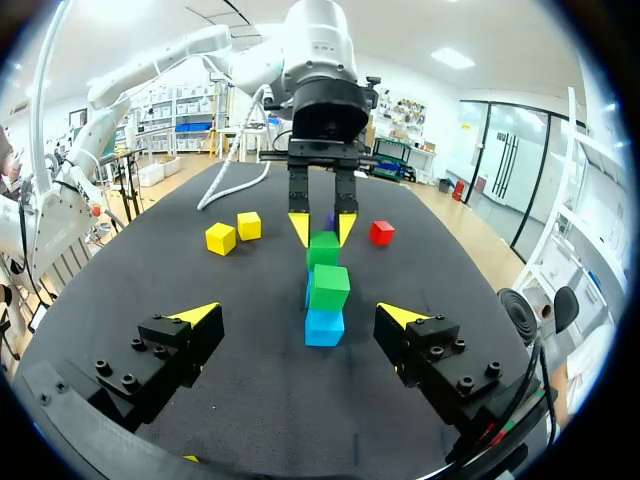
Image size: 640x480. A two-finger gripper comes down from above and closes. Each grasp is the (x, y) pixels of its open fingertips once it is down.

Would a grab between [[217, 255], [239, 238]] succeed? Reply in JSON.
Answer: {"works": true}

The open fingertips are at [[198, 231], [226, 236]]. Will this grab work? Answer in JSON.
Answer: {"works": false, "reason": "finger_hits_object"}

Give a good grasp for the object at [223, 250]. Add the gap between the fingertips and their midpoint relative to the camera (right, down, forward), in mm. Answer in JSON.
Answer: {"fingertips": [[201, 242], [236, 250]], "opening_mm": 55, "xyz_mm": [-120, 19, 272]}

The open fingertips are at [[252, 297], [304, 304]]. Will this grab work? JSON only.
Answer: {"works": false, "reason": "finger_hits_object"}

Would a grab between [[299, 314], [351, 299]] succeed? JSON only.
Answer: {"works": true}

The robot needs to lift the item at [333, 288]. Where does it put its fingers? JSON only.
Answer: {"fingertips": [[297, 305], [353, 309]]}

